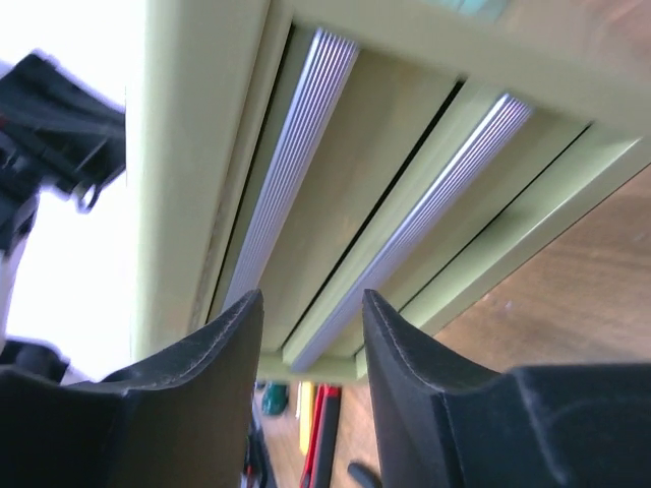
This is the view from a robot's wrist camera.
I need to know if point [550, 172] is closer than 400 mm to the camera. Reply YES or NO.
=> YES.
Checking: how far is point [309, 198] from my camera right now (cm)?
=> 17.3 cm.
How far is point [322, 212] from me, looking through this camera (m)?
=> 0.181 m.
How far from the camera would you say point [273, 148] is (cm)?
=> 13.9 cm.
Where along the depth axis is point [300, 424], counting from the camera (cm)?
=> 45.5 cm.
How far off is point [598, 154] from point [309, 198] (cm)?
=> 11.6 cm.
